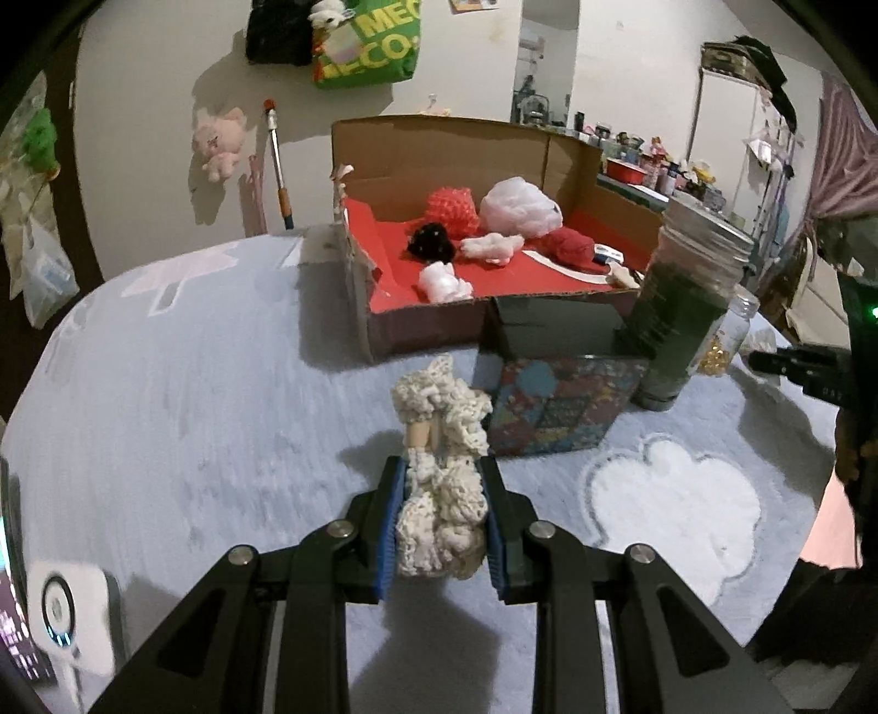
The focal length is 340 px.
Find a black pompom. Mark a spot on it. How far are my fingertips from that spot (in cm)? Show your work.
Where the fingertips would meet: at (439, 468), depth ~ 13.1 cm
Black pompom: at (428, 244), depth ~ 28.7 cm
Forward = object depth - fingertip depth = 28.7 - 13.1 = 15.6 cm
Right of the fingertips ~ -1.0 cm
Down from the fingertips ~ -15.8 cm
Straight-line distance = sqrt(forward**2 + right**2 + down**2) = sqrt(15.6**2 + (-1.0)**2 + (-15.8)**2) = 22.2 cm
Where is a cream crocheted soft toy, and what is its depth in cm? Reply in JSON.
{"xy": [440, 534], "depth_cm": 9.1}
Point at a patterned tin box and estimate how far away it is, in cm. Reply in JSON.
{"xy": [553, 370], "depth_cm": 12.2}
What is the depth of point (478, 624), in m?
0.103
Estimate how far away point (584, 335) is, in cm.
12.9
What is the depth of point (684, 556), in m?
0.118
